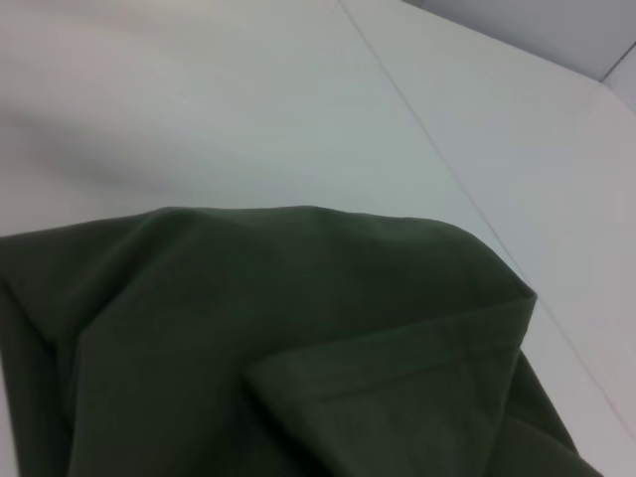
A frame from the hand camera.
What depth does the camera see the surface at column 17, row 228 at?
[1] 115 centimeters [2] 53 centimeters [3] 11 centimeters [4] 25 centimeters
4
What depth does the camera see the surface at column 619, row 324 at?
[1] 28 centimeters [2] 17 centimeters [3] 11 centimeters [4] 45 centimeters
4
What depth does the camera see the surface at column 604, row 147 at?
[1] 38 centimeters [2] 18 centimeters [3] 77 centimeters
3
